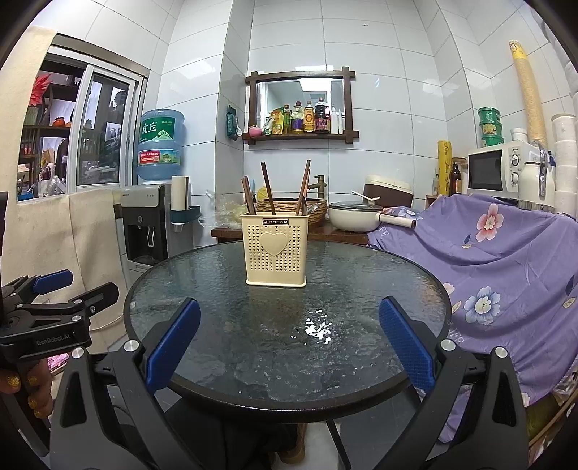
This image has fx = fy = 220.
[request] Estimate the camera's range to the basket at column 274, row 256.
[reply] ~46.8cm
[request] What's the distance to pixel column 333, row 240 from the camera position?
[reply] ~102.2cm
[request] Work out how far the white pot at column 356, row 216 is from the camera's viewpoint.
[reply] ~99.8cm
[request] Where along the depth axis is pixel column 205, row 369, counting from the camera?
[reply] ~22.7cm
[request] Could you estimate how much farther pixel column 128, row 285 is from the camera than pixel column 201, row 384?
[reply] ~84.2cm
